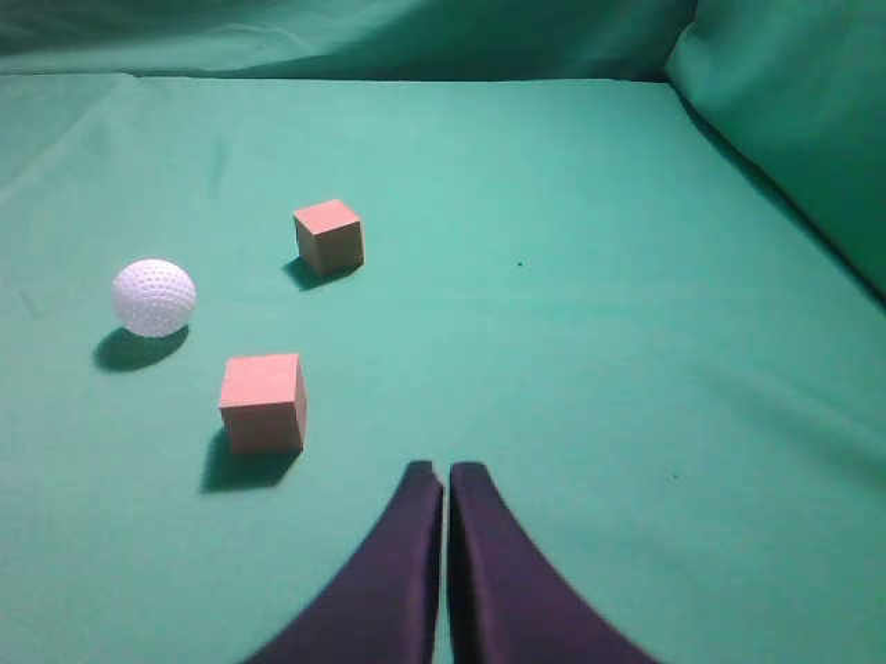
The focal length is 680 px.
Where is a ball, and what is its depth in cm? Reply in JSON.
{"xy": [154, 296], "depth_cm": 33.0}
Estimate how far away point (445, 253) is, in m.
0.419
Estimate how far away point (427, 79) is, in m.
0.689
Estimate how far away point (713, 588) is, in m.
0.243
